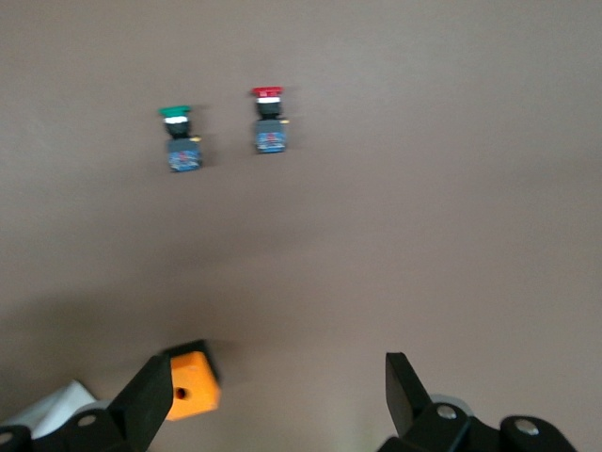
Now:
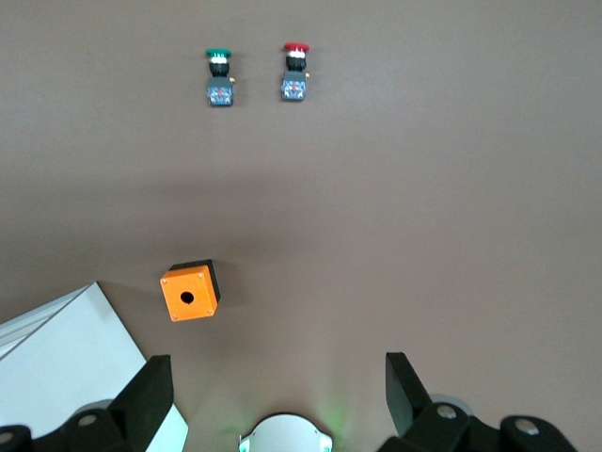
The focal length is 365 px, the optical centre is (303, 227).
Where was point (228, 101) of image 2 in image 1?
[193, 164]
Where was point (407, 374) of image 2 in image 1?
on the gripper
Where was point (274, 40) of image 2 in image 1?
[239, 85]
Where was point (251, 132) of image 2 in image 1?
[228, 193]
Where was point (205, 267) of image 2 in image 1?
[197, 355]
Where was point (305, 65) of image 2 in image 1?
[280, 110]
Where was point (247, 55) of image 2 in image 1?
[210, 105]
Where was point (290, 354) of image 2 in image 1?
[308, 425]
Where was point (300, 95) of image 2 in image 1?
[279, 146]
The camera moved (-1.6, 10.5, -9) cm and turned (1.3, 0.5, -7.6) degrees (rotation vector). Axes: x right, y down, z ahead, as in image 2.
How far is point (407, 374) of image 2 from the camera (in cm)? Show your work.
Match in image 1: it moves with the camera, so can't triangulate
Depth ≈ 12.8 cm
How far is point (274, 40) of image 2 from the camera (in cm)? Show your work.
Match in image 1: (239, 85)
Lens distortion: small
Without the rotation = (239, 85) rotated by (-1.3, -0.5, 7.6) degrees = (255, 87)
Parallax in y = 87 - 40 = 47 px
Pixels from centre = 87 - 227 = -140 px
Depth = (focal length * move down - pixels from centre * move ahead) / parallax = (365 * 10.5 - (-140) * (-9)) / 47 = (3832.5 - 1260) / 47 = 2572.5 / 47 = 54.7 cm
